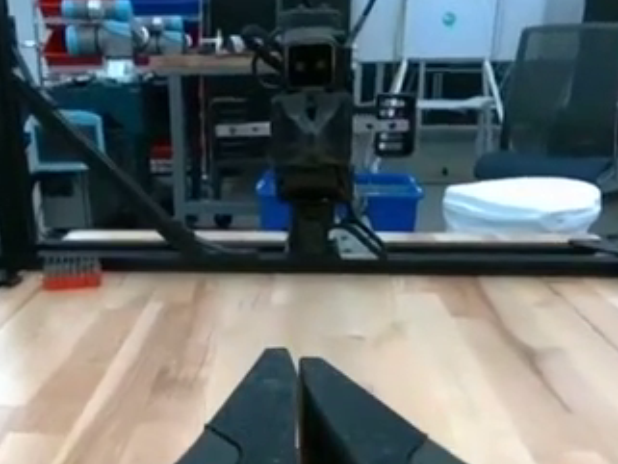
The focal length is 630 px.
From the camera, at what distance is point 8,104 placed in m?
0.680

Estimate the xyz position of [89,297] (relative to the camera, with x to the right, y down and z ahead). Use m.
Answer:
(-0.239, 0.071, 0.651)

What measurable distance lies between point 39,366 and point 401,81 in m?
4.812

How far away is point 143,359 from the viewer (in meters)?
0.519

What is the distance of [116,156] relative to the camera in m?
2.552

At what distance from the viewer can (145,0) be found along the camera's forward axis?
4.129 meters

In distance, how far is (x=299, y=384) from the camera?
0.090 metres

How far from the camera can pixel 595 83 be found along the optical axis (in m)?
2.920

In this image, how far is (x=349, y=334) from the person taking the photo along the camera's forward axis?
0.584m

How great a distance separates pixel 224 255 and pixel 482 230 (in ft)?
4.073

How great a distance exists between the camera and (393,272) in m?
0.744

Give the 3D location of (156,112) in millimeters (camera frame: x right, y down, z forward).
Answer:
(-676, -524, 2719)

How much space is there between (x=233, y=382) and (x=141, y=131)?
2.207 m

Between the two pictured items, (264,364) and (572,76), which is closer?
(264,364)

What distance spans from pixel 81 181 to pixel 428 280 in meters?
2.187

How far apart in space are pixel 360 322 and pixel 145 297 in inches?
9.11

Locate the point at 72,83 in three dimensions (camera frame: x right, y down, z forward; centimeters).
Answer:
(-94.2, -58.7, 240.9)

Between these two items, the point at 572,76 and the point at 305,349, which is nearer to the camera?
the point at 305,349

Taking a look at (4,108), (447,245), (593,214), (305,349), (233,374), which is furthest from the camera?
(593,214)

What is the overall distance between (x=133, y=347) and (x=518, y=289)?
0.420 meters

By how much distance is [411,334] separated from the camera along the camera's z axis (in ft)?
1.928

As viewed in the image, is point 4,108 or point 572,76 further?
point 572,76

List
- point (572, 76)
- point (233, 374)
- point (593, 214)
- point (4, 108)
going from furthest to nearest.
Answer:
point (572, 76) > point (593, 214) > point (4, 108) > point (233, 374)
